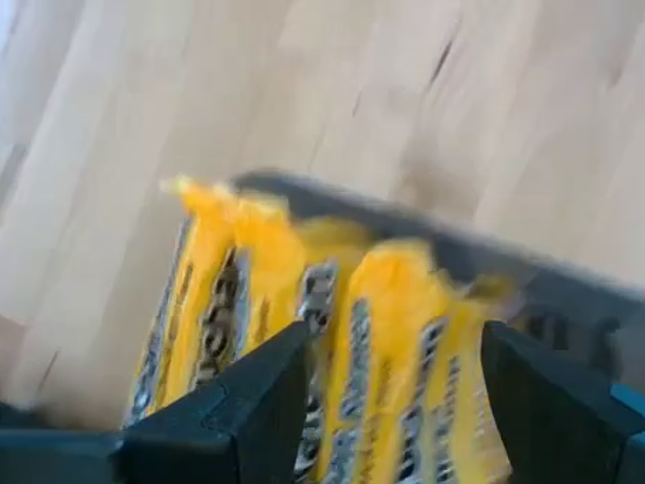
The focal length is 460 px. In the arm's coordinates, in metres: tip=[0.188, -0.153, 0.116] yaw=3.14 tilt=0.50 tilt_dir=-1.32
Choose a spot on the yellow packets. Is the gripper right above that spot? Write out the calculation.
Yellow packets: pixel (390, 359)
Where the gripper would land: (399, 334)
Gap right in the image ≈ -0.003 m
Gap up in the image ≈ -0.007 m
Image right, in the arm's axes = (cos(yaw), sin(yaw)) = (cos(3.14), sin(3.14)) = (-1.000, 0.002)
Image up, in the arm's axes = (-sin(yaw), cos(yaw)) = (-0.002, -1.000)
Move = gap right × image right + gap up × image up = -0.003 × (-1.000, 0.002) + (-0.007) × (-0.002, -1.000) = (0.003, 0.007) m
New position = tip + move = (0.188, -0.153) + (0.003, 0.007) = (0.191, -0.146) m
Length of the move = √(0.003² + 0.007²) = 0.008 m
Lined up (within 0.02 m)? 0.008 < 0.02, so yes
